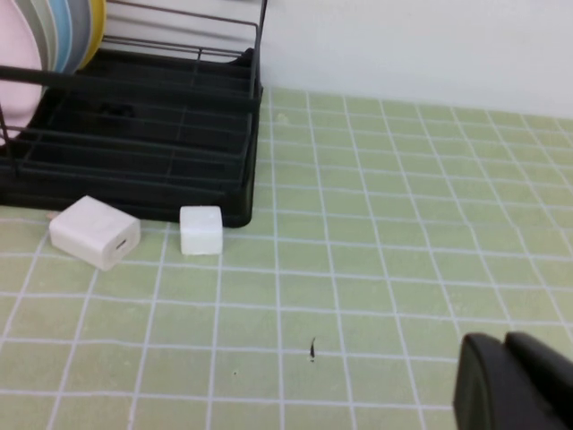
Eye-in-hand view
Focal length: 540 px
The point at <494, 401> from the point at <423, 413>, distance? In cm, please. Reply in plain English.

Looks like 32.3 centimetres.

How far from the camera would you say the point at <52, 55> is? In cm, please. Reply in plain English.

Approximately 49.4 centimetres.

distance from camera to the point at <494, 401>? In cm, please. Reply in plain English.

It's roughly 8.9 centimetres from the lens.

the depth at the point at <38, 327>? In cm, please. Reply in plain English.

Roughly 38.8 centimetres from the viewpoint.

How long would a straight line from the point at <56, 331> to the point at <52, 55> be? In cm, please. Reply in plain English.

Somewhere around 25.7 centimetres.

